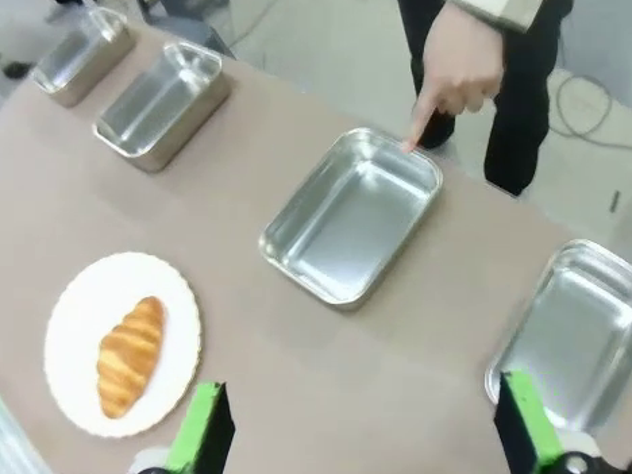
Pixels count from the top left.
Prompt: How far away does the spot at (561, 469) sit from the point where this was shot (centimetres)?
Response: 8.4 centimetres

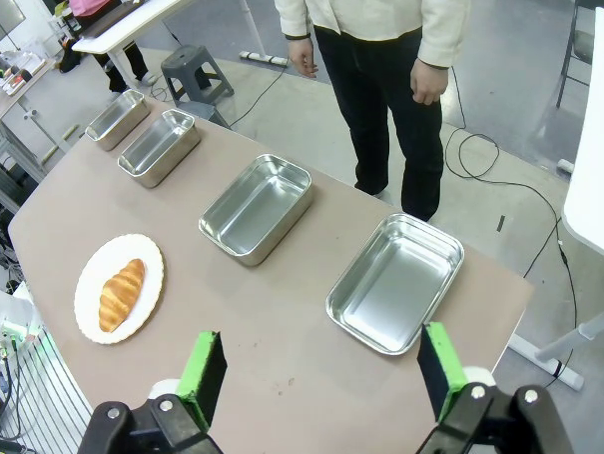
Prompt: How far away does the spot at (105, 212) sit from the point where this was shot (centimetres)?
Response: 74.5 centimetres

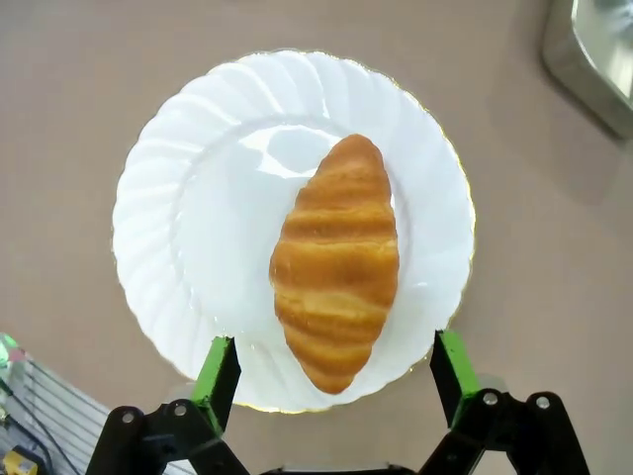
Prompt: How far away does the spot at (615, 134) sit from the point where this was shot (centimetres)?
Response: 20.2 centimetres

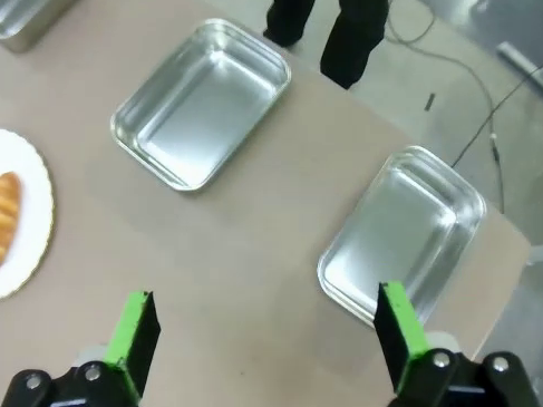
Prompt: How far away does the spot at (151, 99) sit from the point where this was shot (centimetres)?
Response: 43.3 centimetres

